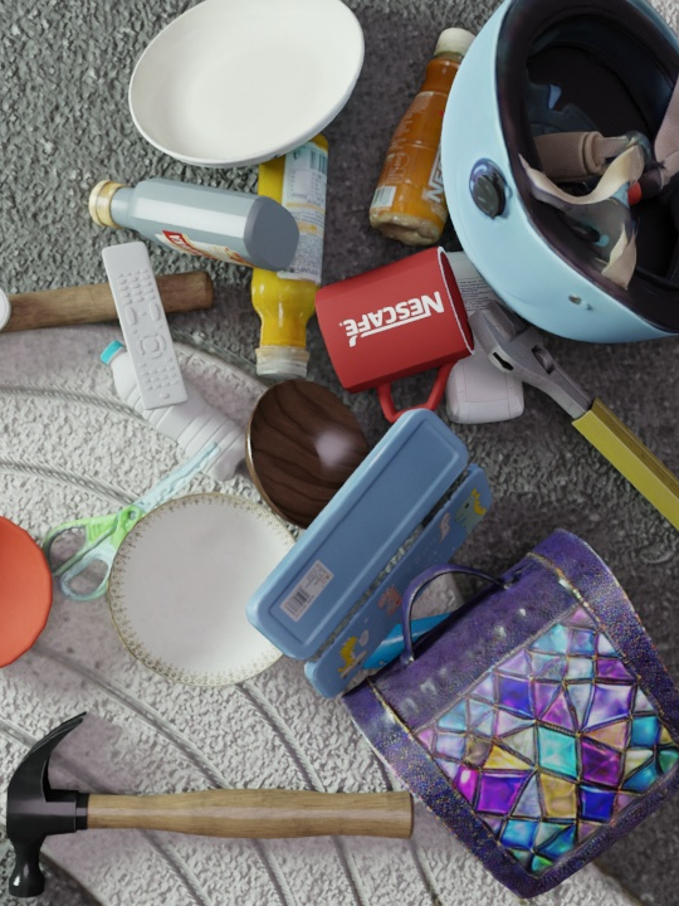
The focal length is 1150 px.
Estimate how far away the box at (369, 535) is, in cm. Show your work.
Endpoints: (460, 440), (286, 657)
True span ≈ 20.4 cm
Span in pixels = sqrt((460 - 286)^2 + (657 - 440)^2) = 278 px
Depth = focal length * true span / span in pixels = 1150 * 20.4 / 278 = 84.4 cm
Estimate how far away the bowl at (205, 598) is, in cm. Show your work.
Endpoints: (199, 493), (201, 686)
True span ≈ 14.6 cm
Span in pixels = sqrt((201 - 199)^2 + (686 - 493)^2) = 193 px
Depth = focal length * true span / span in pixels = 1150 * 14.6 / 193 = 87.0 cm
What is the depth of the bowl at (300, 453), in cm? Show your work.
Endpoints: (339, 397), (259, 493)
True span ≈ 9.5 cm
Span in pixels = sqrt((339 - 259)^2 + (493 - 397)^2) = 125 px
Depth = focal length * true span / span in pixels = 1150 * 9.5 / 125 = 87.4 cm
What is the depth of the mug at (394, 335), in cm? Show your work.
Endpoints: (382, 266), (434, 410)
True span ≈ 11.5 cm
Span in pixels = sqrt((434 - 382)^2 + (410 - 266)^2) = 153 px
Depth = focal length * true span / span in pixels = 1150 * 11.5 / 153 = 86.4 cm
